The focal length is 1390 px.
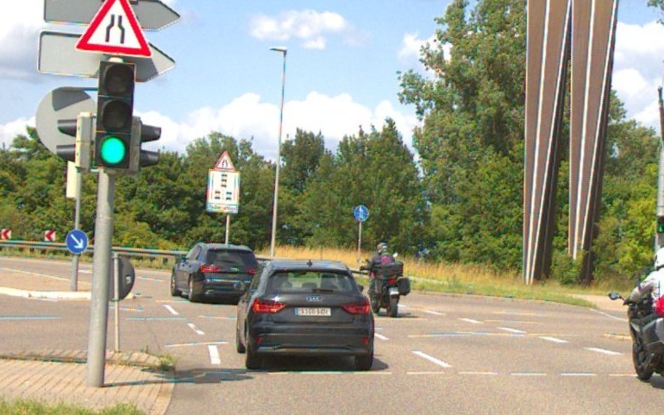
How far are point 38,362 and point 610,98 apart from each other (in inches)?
1659

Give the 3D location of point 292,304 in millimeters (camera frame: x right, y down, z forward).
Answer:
(-501, 1196, 17930)

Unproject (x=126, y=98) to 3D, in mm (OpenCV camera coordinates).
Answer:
(-2224, -1120, 15381)

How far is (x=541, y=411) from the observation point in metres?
13.8

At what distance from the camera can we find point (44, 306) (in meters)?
31.5

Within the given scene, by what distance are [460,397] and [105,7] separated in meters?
5.68

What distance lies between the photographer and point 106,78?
50.3 ft

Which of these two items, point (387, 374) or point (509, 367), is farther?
point (509, 367)

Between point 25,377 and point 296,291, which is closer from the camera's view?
point 25,377

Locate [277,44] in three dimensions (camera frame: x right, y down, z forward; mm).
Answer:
(-2185, -6253, 56795)

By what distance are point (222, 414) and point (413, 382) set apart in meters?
3.89

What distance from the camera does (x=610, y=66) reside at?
56692 mm

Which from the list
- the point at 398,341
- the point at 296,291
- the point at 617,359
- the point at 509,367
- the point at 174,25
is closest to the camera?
the point at 174,25

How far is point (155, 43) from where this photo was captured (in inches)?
619

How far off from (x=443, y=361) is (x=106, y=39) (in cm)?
716

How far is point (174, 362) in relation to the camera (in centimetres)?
1862

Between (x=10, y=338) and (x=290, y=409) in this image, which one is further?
(x=10, y=338)

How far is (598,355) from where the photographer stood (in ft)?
73.1

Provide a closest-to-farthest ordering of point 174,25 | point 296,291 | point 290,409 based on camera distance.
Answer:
point 290,409, point 174,25, point 296,291

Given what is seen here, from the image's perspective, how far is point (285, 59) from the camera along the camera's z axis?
54.2 metres

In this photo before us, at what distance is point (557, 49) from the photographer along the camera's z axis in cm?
5764

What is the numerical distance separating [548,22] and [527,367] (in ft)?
131

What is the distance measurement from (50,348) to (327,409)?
7961 mm
